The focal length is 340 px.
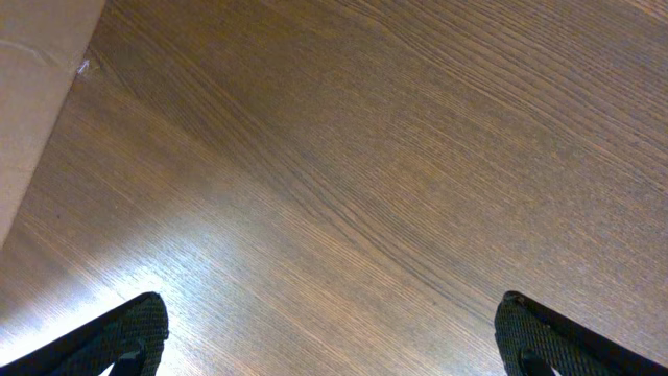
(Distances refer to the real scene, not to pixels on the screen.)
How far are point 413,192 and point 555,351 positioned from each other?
230 millimetres

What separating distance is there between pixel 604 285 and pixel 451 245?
12.3 centimetres

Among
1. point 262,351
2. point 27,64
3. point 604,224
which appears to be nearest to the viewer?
point 604,224

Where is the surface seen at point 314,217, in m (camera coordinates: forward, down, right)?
(0.318, 0.027, -0.019)

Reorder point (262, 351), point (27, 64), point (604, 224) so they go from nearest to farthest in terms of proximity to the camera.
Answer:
point (604, 224) → point (262, 351) → point (27, 64)

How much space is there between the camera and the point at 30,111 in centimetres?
37.4

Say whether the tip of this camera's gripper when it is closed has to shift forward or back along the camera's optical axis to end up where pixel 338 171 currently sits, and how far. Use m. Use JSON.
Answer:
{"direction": "forward", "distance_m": 0.215}

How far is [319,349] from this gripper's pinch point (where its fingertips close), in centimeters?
26.4

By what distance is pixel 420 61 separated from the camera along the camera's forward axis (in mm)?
288

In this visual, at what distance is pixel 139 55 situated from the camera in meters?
0.343

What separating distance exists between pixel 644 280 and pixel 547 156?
0.123 m

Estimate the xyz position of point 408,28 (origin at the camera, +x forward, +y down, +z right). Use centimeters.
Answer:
(28.8, -13.7, 6.3)

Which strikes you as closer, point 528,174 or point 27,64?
point 528,174

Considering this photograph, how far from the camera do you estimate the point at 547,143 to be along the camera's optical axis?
273 mm

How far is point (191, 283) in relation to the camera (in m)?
0.352

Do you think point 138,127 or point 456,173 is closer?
point 456,173

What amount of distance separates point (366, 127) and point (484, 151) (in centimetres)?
10.2

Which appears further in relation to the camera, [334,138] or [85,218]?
[85,218]

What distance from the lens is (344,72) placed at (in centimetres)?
30.2

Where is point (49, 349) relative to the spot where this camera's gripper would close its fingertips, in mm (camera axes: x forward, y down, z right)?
(-32, -4, -52)

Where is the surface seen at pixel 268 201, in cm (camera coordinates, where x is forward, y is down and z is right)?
(32.7, 1.2, -6.4)

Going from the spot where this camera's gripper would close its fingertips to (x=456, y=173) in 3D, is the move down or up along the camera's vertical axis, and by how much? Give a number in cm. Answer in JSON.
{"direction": "up", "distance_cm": 4.7}

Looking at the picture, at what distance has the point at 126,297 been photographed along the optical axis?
37.1 cm

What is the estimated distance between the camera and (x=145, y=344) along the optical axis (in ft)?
0.278

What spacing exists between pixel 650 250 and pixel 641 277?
0.90 inches

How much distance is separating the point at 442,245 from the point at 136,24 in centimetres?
36.9

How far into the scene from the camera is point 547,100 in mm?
270
